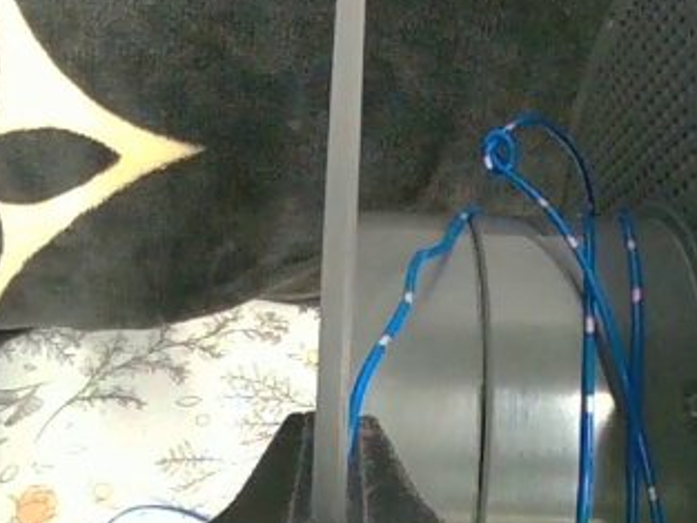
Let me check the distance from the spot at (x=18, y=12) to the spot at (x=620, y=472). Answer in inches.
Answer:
10.0 inches
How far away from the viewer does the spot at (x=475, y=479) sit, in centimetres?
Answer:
15.5 centimetres
